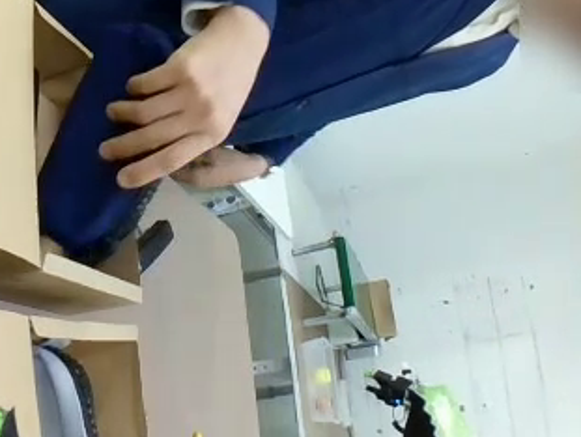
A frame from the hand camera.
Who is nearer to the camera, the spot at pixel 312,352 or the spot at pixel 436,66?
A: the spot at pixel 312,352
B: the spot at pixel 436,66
B
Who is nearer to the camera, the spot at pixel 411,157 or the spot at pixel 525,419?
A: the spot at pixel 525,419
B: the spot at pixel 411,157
A
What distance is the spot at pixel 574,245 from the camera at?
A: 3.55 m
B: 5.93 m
A
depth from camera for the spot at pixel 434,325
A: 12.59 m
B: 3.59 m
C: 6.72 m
B
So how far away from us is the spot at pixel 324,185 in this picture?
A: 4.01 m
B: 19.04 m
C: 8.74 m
A
